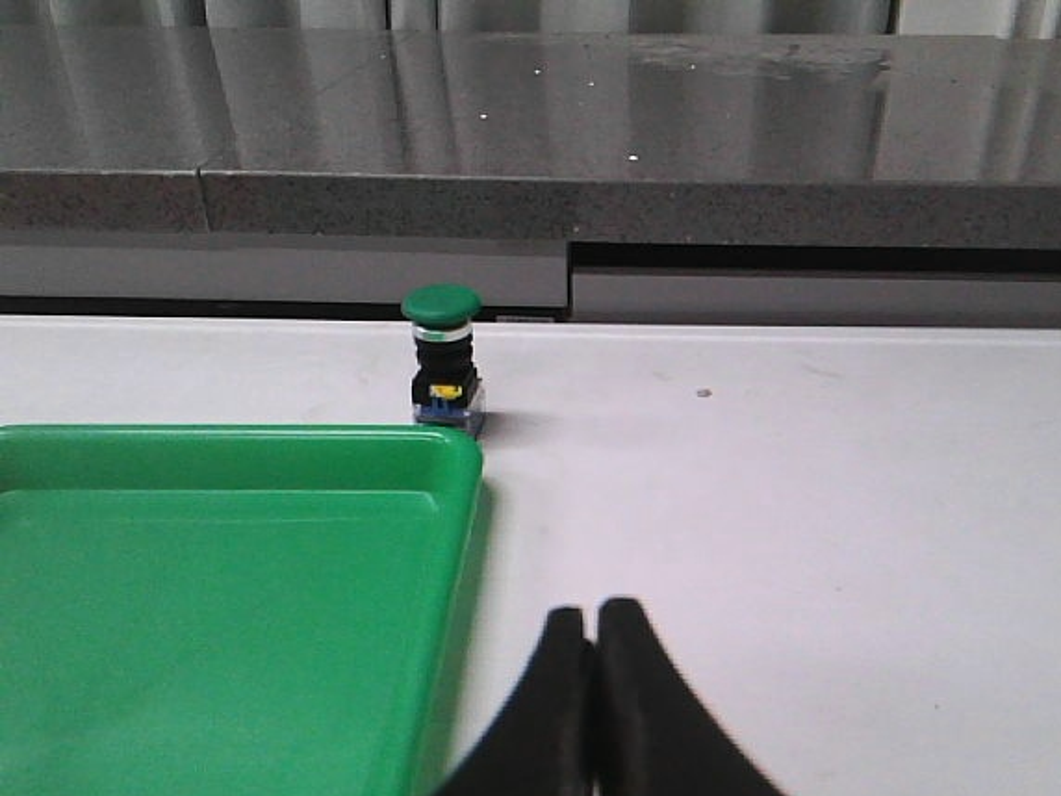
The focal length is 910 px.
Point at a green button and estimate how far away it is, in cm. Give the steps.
Position in the image: (438, 307)
Endpoints: (403, 307), (481, 307)
Apparent size = 481 - 403 = 78 px
Actual size ≈ 3.7 cm
Depth = focal length * actual size / apparent size = 910 * 3.7 / 78 = 43.2 cm
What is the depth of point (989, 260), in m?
0.59
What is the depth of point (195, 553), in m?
0.39
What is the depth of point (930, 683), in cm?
33.6
